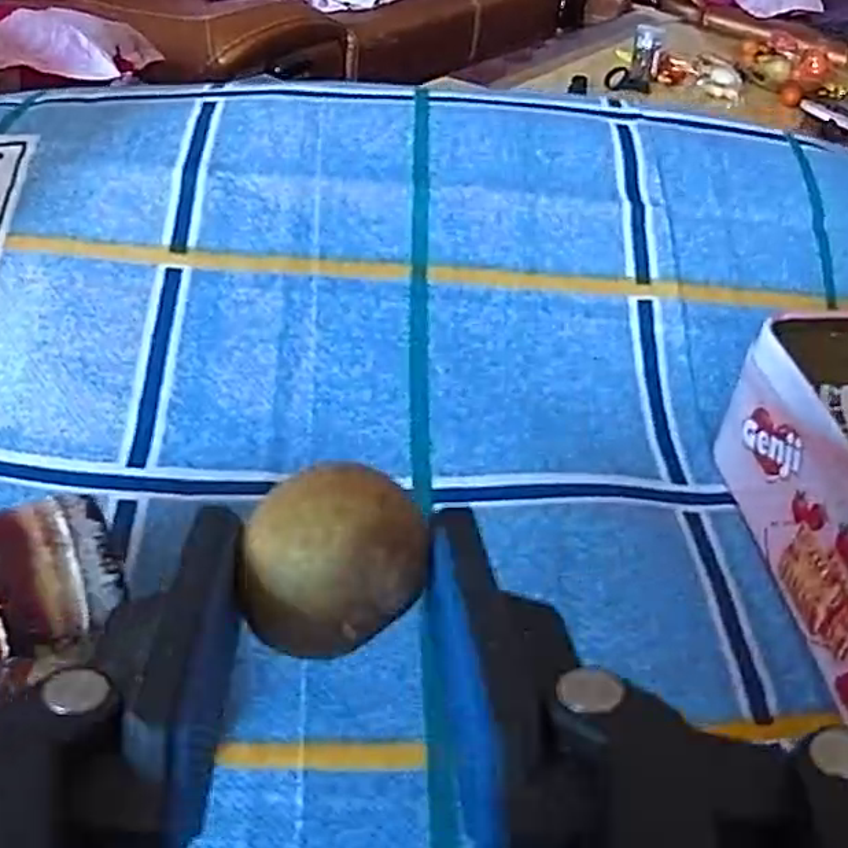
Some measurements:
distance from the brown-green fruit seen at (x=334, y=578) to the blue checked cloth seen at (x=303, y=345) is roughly 15.4 cm
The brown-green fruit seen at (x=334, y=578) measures 2.5 cm across.
